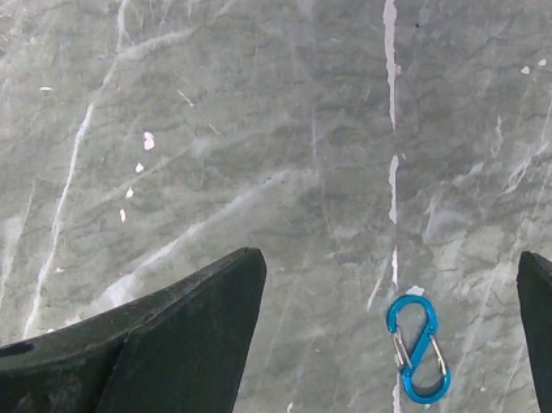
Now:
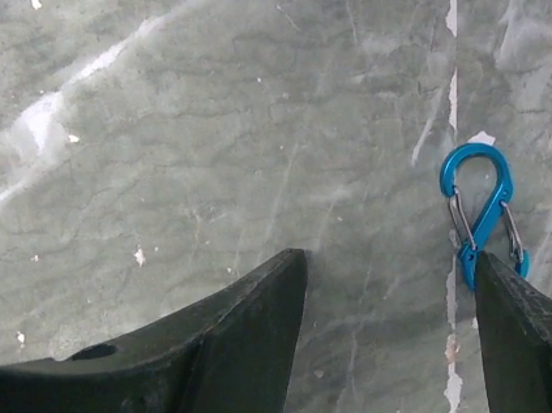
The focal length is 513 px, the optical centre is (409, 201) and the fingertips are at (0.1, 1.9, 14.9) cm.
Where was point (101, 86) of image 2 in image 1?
[160, 268]
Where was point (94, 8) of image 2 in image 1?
[160, 219]
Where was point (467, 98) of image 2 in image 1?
[404, 264]
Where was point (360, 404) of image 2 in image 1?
out of view
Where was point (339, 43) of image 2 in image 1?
[318, 233]
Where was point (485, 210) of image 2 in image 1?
[418, 340]
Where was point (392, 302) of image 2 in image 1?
[354, 409]
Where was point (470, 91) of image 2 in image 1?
[406, 259]
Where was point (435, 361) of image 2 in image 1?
out of view
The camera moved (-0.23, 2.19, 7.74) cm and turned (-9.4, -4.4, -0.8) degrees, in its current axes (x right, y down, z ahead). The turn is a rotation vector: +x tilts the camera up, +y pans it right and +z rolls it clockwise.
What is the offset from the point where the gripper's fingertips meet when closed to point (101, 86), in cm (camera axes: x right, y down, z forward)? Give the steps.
Match in image 1: (160, 268)
Lens distortion: small
With the camera's turn undone = (160, 268) rotated by (9.4, 4.4, 0.8) degrees = (208, 180)
Shift in x = 208 − 101 = 107 px
Pixels from centre = 208 − 409 = -201 px
Depth = (focal length × move right − pixels from centre × move ahead) ÷ shift = (513 × (-0.23) − (-201) × 7.74) ÷ 107 = (-117.99 − (-1555.74)) ÷ 107 = 1437.75 ÷ 107 = 13.4 cm
Right of the camera = (x − centre x) × depth ÷ focal length = (101 − 409) × 13.4 ÷ 513 = -8.0 cm
Down from the camera = (y − centre y) × depth ÷ focal length = (86 − 201) × 13.4 ÷ 513 = -3.0 cm
From the fingertips = (right, down, depth) − fingertips = (-8.0, -3.0, 13.4) − (0.1, 1.9, 14.9) = (-8.1, -4.9, -1.5) cm
Between the fingers? no
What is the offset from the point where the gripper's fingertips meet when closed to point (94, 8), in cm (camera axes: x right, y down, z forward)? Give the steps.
Match in image 1: (160, 219)
Lens distortion: small
With the camera's turn undone = (160, 219) rotated by (9.4, 4.4, 0.8) degrees = (206, 132)
Shift in y = 132 − 8 = 124 px
Pixels from centre = 132 − 201 = -69 px
Depth = (focal length × move down − pixels from centre × move ahead) ÷ shift = (513 × 2.19 − (-69) × 7.74) ÷ 124 = (1123.47 − (-534.06)) ÷ 124 = 1657.53 ÷ 124 = 13.4 cm
Right of the camera ≈ -8.4 cm
Down from the camera ≈ -5.1 cm
From the fingertips = (right, down, depth) − fingertips = (-8.4, -5.1, 13.4) − (0.1, 1.9, 14.9) = (-8.5, -7.0, -1.5) cm
Between the fingers? no
